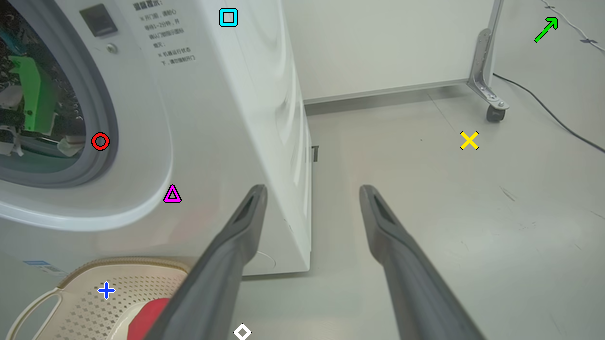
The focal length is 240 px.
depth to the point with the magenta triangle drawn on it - 296 millimetres
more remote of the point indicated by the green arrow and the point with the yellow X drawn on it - the point indicated by the green arrow
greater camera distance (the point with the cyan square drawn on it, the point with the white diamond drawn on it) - the point with the white diamond drawn on it
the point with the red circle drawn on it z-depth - 265 millimetres
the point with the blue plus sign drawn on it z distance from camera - 424 millimetres
